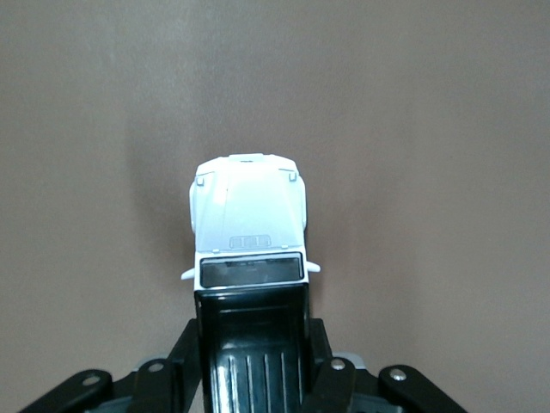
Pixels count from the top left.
**Question:** What's the spatial distance between the point at 190,243 and the white jeep toy at 247,223 (centimeters)? Number only.
**Answer:** 4.7

**Question:** Please report the distance between the lens and the point at 412,83. Report lengths in centimeters. Number only.
**Answer:** 17.2

**Question:** Is the white jeep toy at 247,223 less than 19 centimeters away from where the picture was taken? Write 1 for yes and 0 for no.
**Answer:** 1

**Question:** What's the distance from my viewpoint to the point at 461,202 (centimeters)? Number only.
**Answer:** 18.1

**Question:** In this picture, how far from the camera is the point at 155,61 (centimeters)? Number only.
**Answer:** 16.0

**Question:** Any idea how far the point at 412,83 is from the point at 155,61 (centimeters)? Number only.
**Answer:** 13.0

